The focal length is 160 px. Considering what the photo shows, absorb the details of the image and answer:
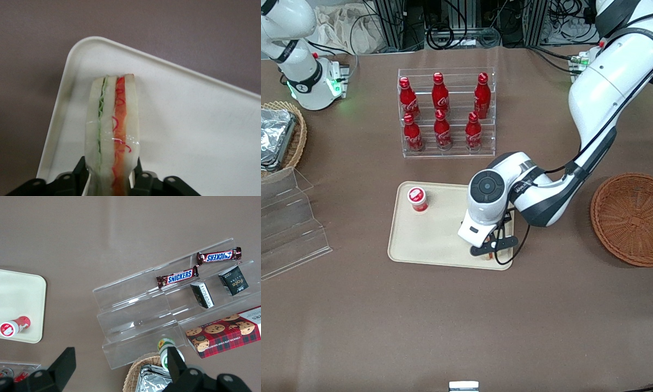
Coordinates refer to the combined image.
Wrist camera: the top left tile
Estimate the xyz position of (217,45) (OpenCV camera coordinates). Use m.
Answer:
(0.100, -0.064, 0.184)

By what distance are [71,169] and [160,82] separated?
16.7 cm

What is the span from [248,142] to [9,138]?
0.313 meters

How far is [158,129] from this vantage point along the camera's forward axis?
201 mm

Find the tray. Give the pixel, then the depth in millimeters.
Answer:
(195, 134), 201 millimeters

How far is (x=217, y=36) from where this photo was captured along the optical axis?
0.182 meters

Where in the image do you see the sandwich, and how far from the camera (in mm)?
(112, 122), 132 mm

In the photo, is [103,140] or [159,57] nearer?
[103,140]

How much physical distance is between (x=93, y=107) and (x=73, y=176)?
0.188 feet

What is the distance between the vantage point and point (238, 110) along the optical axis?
0.195 m

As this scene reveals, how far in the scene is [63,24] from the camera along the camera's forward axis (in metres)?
0.183

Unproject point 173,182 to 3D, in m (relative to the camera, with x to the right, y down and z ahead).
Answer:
(0.027, 0.054, 0.103)

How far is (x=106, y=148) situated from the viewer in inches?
4.85

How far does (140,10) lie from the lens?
0.179 m

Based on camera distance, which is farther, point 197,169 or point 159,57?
point 197,169

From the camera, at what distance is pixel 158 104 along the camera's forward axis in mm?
195

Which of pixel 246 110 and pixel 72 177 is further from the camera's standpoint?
pixel 246 110

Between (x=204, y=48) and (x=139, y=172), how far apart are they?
15.4cm

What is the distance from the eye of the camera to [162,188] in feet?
0.348
